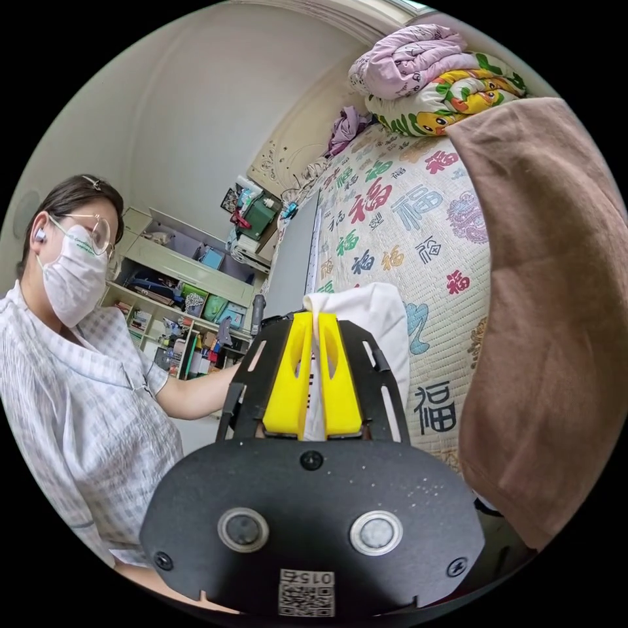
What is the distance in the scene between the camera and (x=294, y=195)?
198.4 centimetres

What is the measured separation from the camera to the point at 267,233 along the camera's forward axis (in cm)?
265.6

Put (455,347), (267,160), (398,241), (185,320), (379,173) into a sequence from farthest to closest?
(185,320) → (267,160) → (379,173) → (398,241) → (455,347)

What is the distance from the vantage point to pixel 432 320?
0.416 m

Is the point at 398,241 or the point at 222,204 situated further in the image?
the point at 222,204

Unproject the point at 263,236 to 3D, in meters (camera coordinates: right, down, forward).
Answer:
(-0.785, -1.397, 2.767)

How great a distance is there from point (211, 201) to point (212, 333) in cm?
248.5

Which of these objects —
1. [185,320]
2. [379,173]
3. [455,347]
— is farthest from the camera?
[185,320]

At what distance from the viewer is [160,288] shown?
107.02 inches

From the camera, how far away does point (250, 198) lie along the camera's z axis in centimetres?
226.4

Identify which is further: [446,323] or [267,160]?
[267,160]

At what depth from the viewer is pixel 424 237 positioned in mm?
494

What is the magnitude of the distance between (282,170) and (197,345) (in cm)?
339.8

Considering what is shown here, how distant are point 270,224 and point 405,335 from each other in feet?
9.368

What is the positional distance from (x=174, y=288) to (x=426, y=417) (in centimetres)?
402.8

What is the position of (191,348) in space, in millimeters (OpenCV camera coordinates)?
(-2245, 515, 2978)

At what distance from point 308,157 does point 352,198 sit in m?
1.786

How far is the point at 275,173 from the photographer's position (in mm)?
2130

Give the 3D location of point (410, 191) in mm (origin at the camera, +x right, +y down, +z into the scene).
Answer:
(415, -539, 585)

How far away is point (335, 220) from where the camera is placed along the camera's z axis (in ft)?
3.396

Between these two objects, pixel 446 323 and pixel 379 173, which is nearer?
pixel 446 323

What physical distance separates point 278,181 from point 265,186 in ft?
0.751

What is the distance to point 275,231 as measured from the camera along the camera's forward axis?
2.418 m
